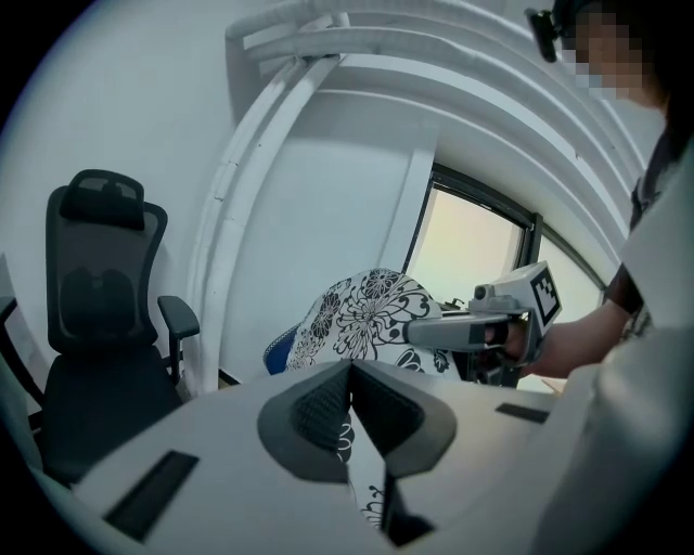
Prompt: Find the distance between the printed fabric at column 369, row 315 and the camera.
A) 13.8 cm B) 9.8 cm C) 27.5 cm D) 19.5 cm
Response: D)

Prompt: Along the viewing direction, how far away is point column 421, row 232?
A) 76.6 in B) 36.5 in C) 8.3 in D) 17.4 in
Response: B)

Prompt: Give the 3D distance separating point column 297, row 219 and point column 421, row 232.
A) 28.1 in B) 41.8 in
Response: A)

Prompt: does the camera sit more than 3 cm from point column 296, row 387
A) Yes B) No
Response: A)

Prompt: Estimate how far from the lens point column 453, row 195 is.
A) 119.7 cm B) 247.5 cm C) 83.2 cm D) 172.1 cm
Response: C)

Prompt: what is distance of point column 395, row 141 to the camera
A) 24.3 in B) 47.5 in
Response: A)

